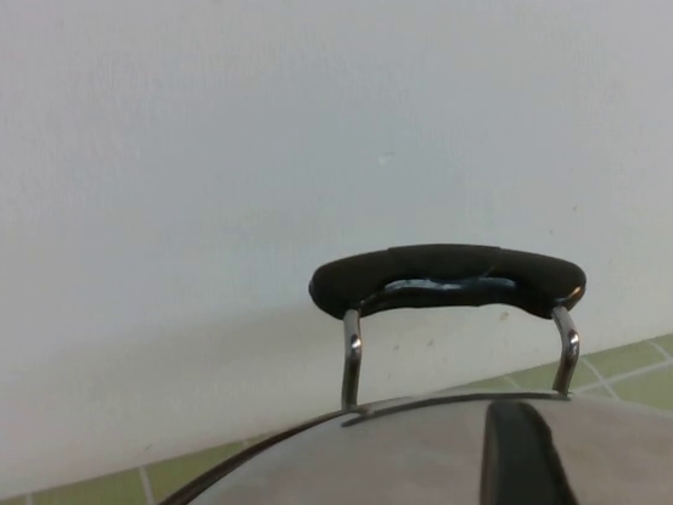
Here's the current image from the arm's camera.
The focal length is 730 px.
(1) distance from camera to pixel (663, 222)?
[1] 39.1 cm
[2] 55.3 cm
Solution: 1
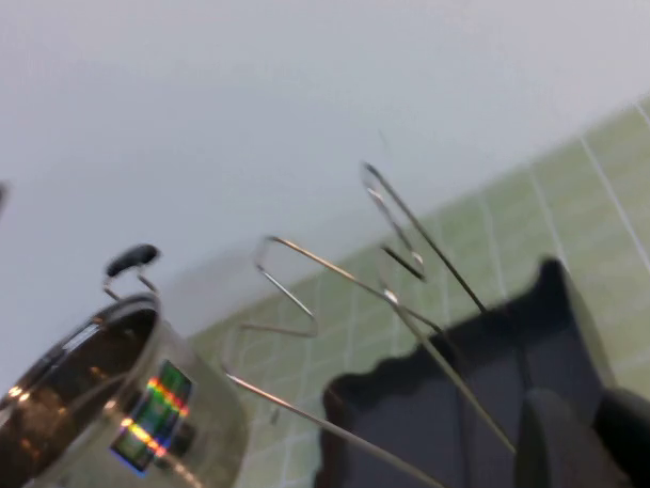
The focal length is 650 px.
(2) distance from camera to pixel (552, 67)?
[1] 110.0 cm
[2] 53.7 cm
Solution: 2
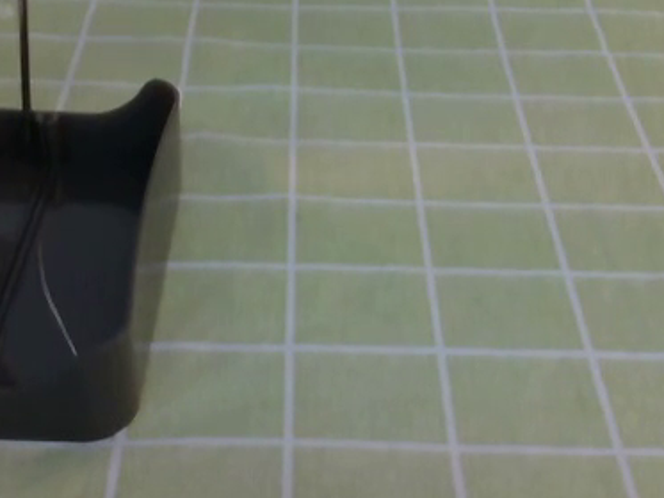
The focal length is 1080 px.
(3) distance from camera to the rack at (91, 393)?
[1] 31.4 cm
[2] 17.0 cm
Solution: 1
